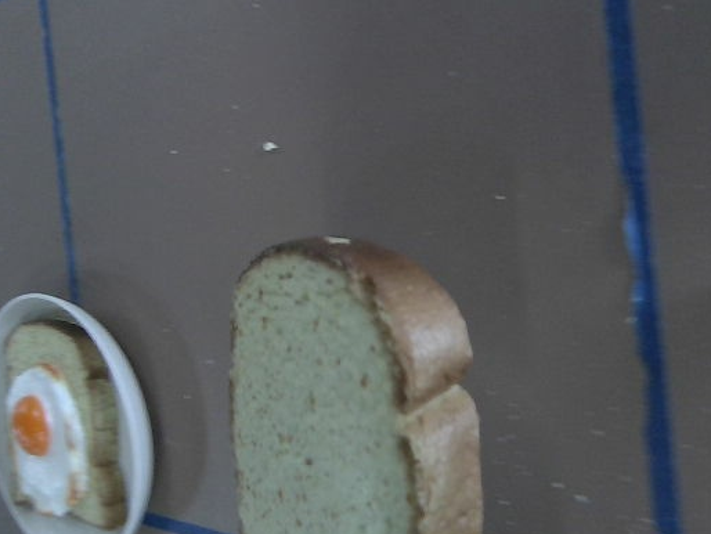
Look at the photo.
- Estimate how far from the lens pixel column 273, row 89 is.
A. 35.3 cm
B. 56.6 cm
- A. 35.3 cm
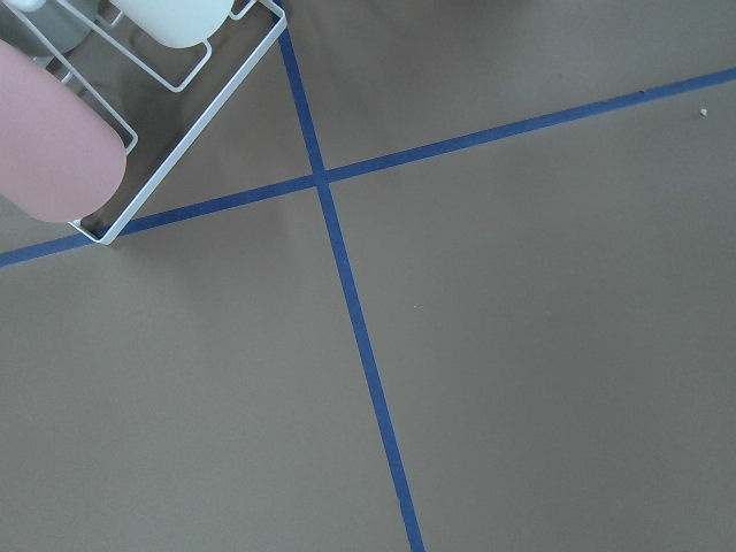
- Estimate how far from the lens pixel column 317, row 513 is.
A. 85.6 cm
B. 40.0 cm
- B. 40.0 cm
